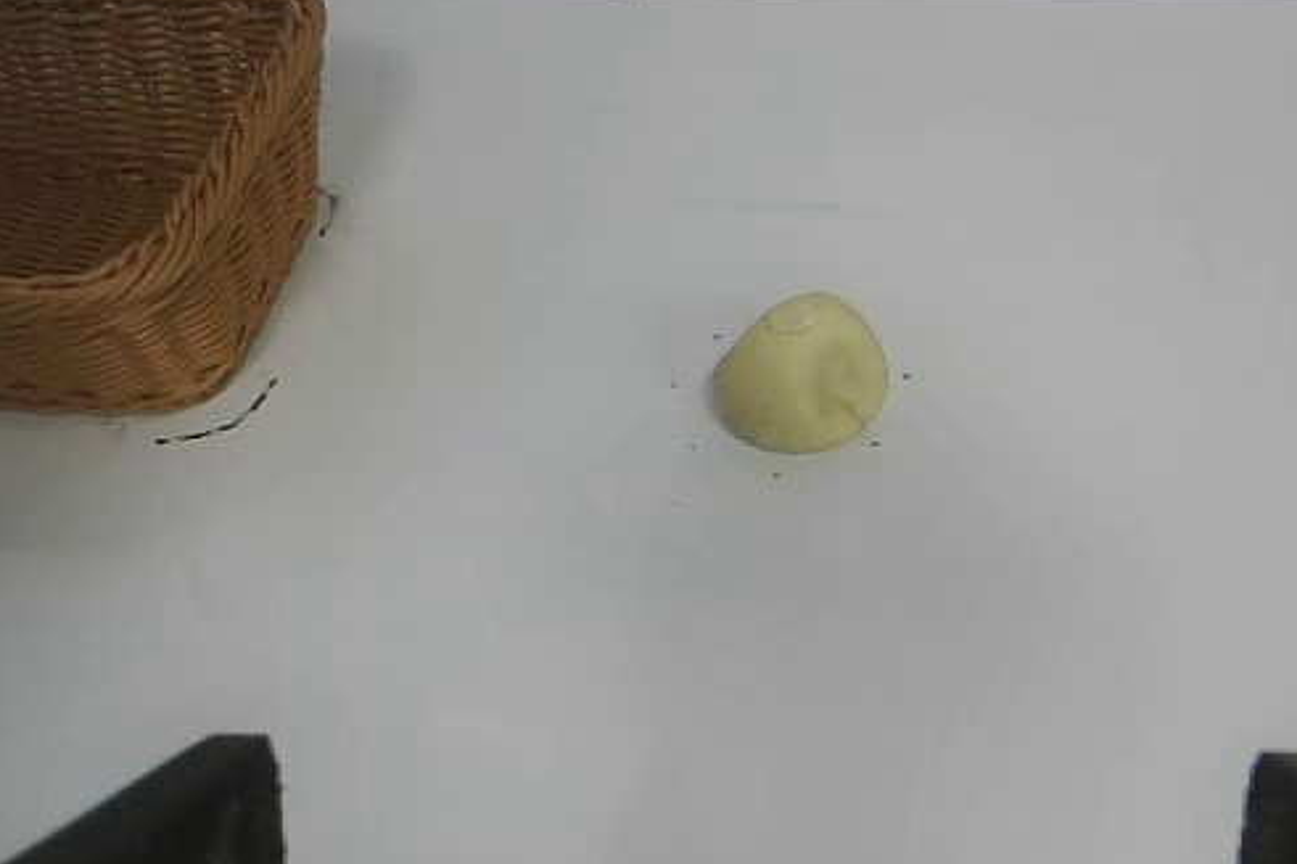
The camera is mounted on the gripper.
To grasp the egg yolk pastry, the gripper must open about 59 millimeters.
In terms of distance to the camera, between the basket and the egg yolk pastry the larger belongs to the basket.
